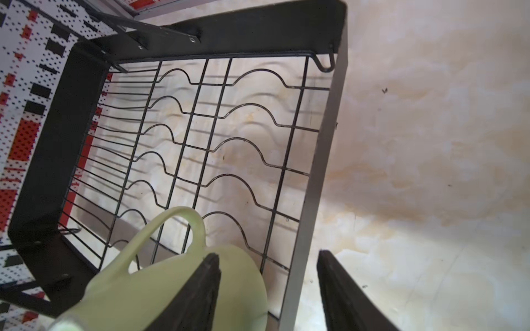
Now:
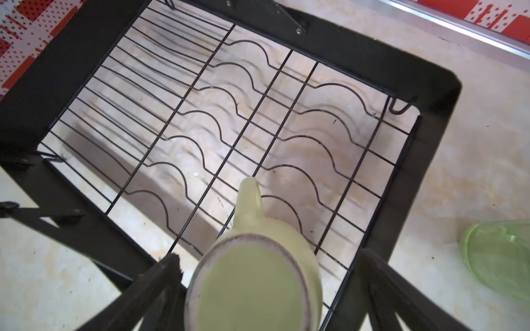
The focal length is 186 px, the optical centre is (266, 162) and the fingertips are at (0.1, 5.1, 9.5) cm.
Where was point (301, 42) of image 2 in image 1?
[210, 48]
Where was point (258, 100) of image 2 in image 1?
[187, 121]
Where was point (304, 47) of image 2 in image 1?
[213, 51]
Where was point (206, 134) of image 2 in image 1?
[160, 169]
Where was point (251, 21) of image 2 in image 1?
[168, 51]
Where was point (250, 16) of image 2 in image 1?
[165, 46]
